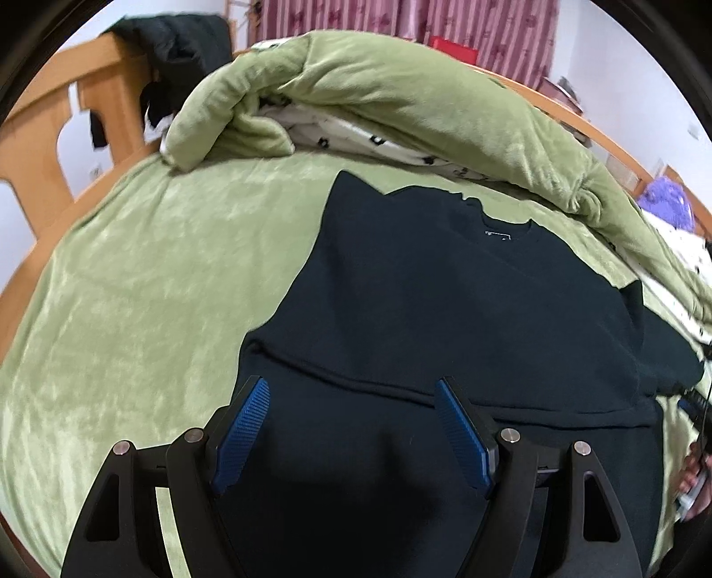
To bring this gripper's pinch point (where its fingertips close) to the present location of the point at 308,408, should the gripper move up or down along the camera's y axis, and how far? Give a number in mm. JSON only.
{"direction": "down", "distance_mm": 36}

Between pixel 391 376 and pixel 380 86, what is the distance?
16.83 inches

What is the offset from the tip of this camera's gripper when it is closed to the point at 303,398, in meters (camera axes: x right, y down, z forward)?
(-0.034, 0.029, 0.058)

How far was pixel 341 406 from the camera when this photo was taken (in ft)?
0.61

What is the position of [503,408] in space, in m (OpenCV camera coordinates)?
(0.124, 0.081, 0.188)

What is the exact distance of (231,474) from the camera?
69mm

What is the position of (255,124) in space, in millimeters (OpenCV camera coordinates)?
(-174, -336, 391)

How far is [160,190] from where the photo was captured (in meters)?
0.37

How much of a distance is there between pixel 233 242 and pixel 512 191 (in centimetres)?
51.7

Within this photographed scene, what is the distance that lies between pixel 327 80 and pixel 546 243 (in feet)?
1.46

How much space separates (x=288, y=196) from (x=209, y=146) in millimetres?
237

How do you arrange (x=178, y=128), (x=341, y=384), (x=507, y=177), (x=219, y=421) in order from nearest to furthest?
(x=219, y=421), (x=341, y=384), (x=178, y=128), (x=507, y=177)

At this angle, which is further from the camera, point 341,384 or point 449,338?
point 449,338

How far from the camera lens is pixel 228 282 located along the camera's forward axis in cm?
25.5

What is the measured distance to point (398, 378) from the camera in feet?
0.66

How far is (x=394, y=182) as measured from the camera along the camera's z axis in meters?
0.41

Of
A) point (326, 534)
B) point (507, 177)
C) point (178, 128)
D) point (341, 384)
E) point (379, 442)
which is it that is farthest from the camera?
point (507, 177)

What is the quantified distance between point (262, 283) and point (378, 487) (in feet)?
0.67

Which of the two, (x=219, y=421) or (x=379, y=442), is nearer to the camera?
(x=219, y=421)

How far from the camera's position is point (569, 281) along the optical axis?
0.990ft

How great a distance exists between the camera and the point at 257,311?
23.7cm

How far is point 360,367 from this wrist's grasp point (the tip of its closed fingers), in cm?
7.5

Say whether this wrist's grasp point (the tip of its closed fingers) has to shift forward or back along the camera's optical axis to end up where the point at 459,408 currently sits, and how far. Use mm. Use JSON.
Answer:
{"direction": "back", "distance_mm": 41}

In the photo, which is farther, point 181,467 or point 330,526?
point 330,526

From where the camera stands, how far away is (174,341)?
210 millimetres

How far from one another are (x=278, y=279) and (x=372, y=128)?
33.5cm

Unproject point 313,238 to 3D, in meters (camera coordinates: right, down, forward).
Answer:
(-0.043, -0.081, 0.304)
